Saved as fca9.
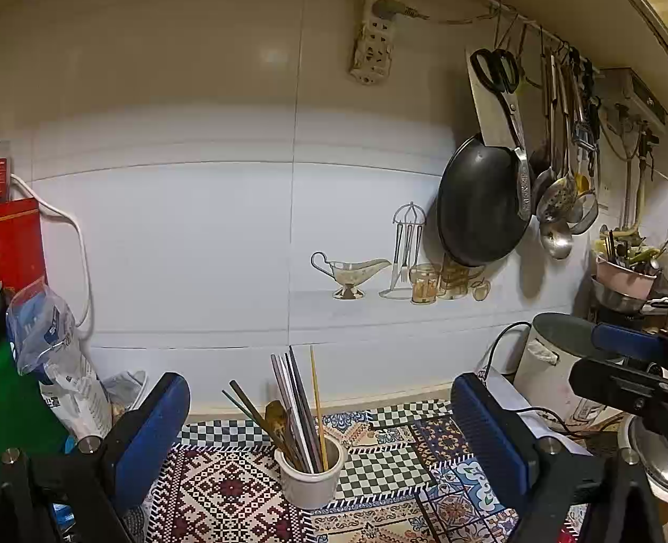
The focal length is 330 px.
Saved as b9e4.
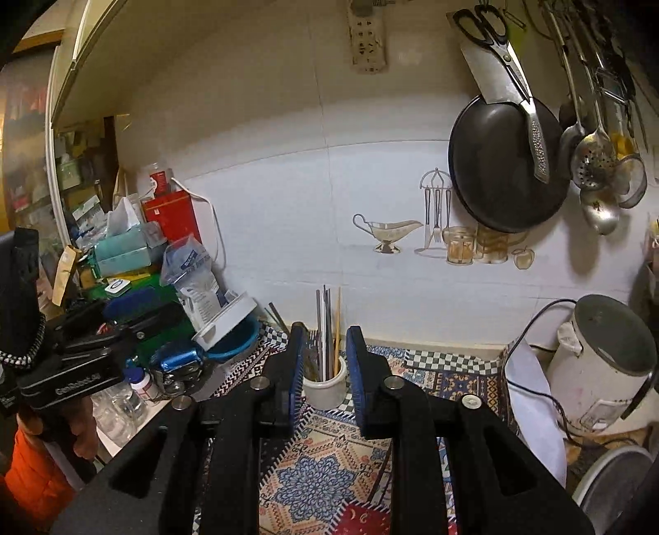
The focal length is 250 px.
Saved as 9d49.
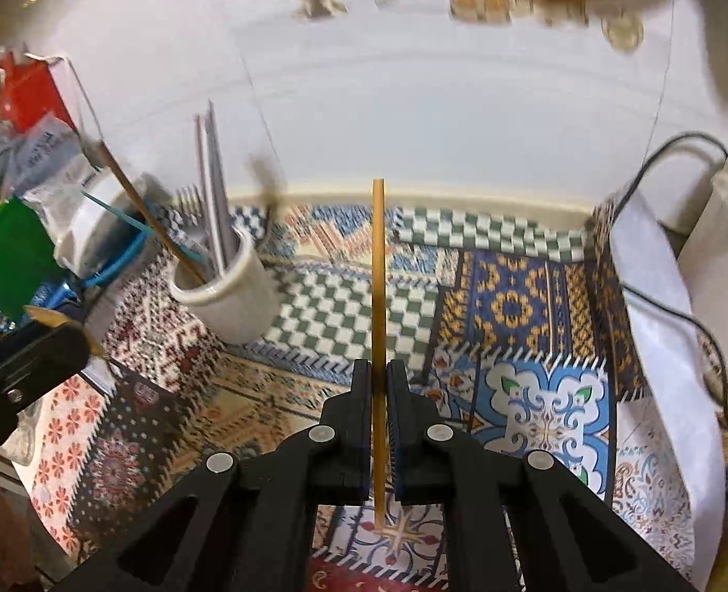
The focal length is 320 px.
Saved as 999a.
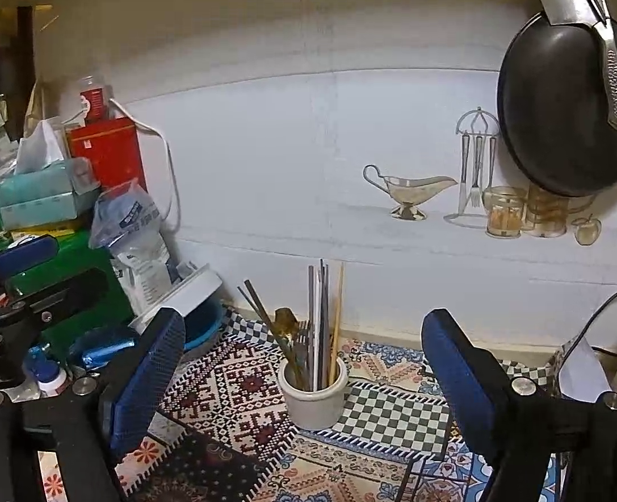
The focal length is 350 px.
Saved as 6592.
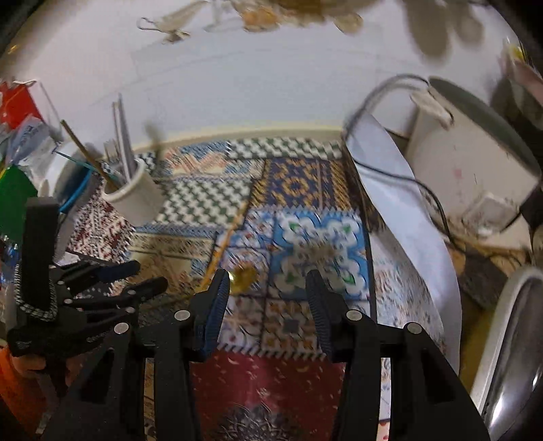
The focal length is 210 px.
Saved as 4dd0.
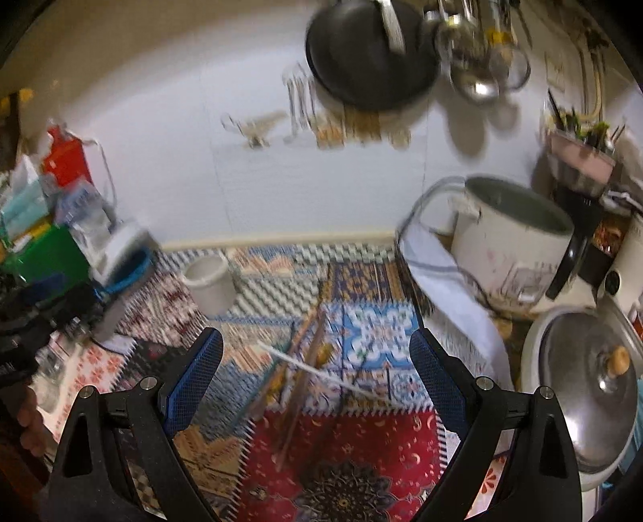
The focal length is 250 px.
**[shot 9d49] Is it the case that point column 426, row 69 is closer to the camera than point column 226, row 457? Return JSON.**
{"answer": false}

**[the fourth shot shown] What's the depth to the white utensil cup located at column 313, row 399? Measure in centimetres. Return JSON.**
{"answer_cm": 42.6}

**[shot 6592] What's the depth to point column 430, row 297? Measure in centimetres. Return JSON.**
{"answer_cm": 16.1}

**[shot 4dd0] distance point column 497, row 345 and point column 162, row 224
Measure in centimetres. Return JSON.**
{"answer_cm": 76.2}

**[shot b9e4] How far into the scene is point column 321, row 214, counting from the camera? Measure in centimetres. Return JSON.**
{"answer_cm": 51.3}

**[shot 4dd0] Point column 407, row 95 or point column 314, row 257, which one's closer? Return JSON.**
{"answer": "point column 407, row 95"}

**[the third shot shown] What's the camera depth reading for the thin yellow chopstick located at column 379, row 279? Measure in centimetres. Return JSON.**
{"answer_cm": 13.3}

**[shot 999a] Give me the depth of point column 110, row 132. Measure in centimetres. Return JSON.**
{"answer_cm": 57.8}

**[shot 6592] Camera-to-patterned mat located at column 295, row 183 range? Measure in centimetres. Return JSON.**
{"answer_cm": 35.1}

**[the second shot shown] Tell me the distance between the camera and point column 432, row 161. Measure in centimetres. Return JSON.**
{"answer_cm": 38.3}

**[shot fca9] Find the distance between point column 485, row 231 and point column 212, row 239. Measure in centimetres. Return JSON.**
{"answer_cm": 43.3}

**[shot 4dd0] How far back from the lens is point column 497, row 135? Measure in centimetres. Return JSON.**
{"answer_cm": 38.6}

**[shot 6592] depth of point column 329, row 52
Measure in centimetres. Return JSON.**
{"answer_cm": 24.8}

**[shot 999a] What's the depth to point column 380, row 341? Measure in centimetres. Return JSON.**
{"answer_cm": 60.3}

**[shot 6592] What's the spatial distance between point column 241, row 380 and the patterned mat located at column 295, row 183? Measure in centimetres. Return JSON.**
{"answer_cm": 30.8}

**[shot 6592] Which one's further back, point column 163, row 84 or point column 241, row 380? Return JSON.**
{"answer": "point column 163, row 84"}

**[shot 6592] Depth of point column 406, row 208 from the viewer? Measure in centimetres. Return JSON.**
{"answer_cm": 28.0}

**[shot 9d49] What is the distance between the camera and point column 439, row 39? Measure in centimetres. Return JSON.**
{"answer_cm": 21.9}

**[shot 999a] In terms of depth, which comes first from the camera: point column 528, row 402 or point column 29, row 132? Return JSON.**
{"answer": "point column 528, row 402"}

